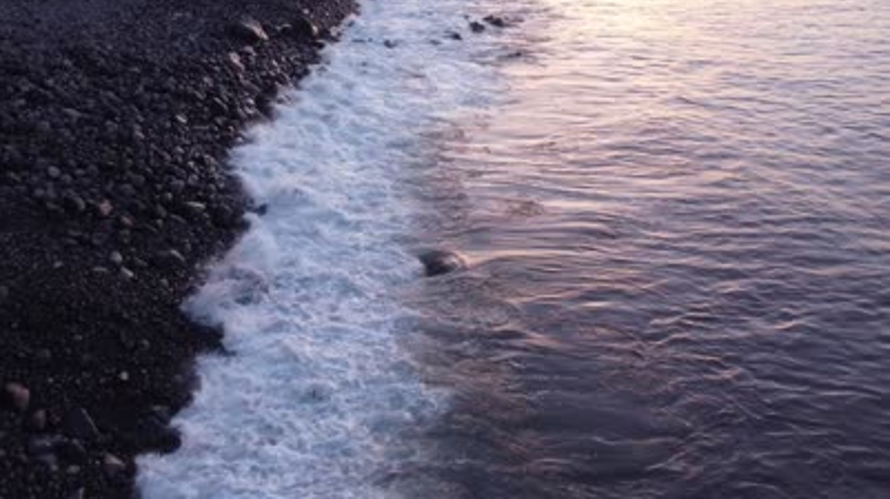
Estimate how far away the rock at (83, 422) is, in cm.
699.2
